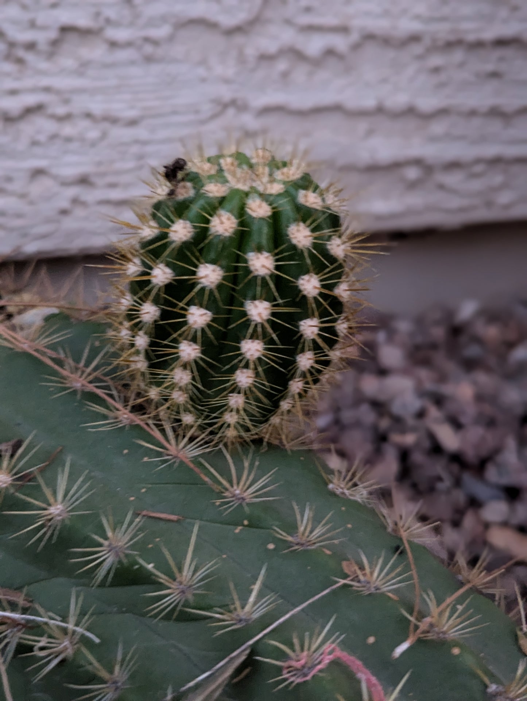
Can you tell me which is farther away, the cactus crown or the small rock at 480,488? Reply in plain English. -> In this photo, of the cactus crown and the small rock at 480,488, the more distant one is the small rock.
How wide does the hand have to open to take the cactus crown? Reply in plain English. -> The width across the cactus crown works out to 6.9 cm.
